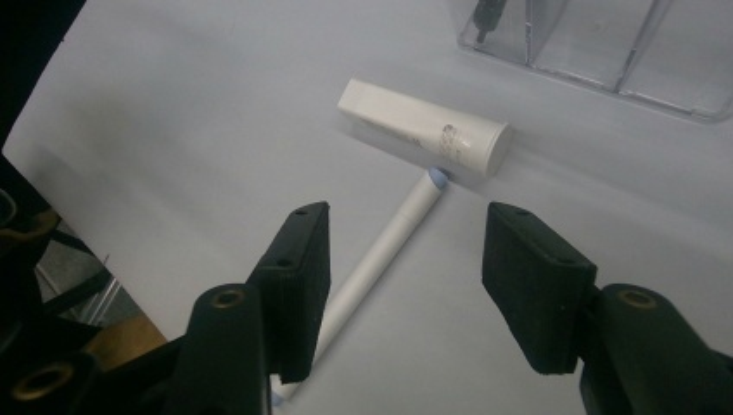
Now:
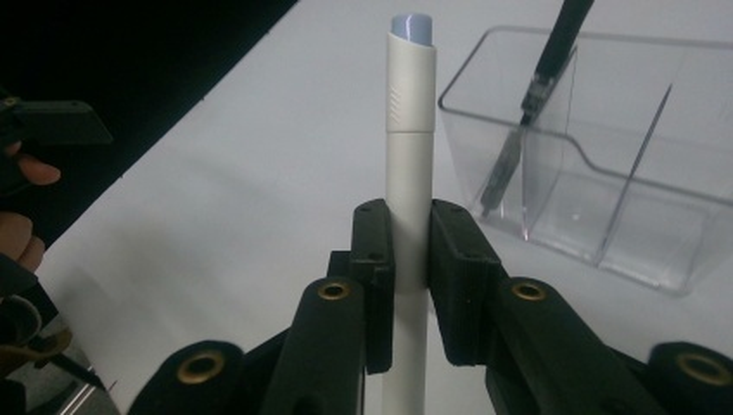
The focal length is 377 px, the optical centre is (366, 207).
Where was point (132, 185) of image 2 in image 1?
[74, 48]
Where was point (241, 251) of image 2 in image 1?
[204, 113]
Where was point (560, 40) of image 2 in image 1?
out of view
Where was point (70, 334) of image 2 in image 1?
[54, 213]
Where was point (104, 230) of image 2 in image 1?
[58, 104]
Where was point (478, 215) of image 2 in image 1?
[472, 41]
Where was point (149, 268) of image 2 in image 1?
[113, 141]
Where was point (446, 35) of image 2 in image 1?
out of view
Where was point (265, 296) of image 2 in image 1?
[236, 160]
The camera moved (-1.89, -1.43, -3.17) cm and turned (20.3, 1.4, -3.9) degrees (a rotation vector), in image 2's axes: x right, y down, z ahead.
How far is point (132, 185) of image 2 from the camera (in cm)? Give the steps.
Same point in image 1: (74, 48)
Lens distortion: small
With the camera's turn undone = (74, 48) rotated by (-20.3, -1.4, 3.9) degrees = (92, 171)
Disparity in x = 92 - 132 = -40 px
Pixels from centre = 92 - 366 = -274 px
Depth = (focal length × move right - pixels from centre × move ahead) / disparity = (377 × (-1.89) - (-274) × (-3.17)) / (-40) = (-712.53 - 868.58) / (-40) = -1581.11 / (-40) = 39.5 cm
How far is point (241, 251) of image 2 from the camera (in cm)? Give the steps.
Same point in image 1: (204, 113)
Lens distortion: small
With the camera's turn undone = (204, 113) rotated by (-20.3, -1.4, 3.9) degrees = (200, 237)
Disparity in x = 200 - 241 = -41 px
Pixels from centre = 200 - 366 = -166 px
Depth = (focal length × move right - pixels from centre × move ahead) / disparity = (377 × (-1.89) - (-166) × (-3.17)) / (-41) = (-712.53 - 526.22) / (-41) = -1238.75 / (-41) = 30.2 cm
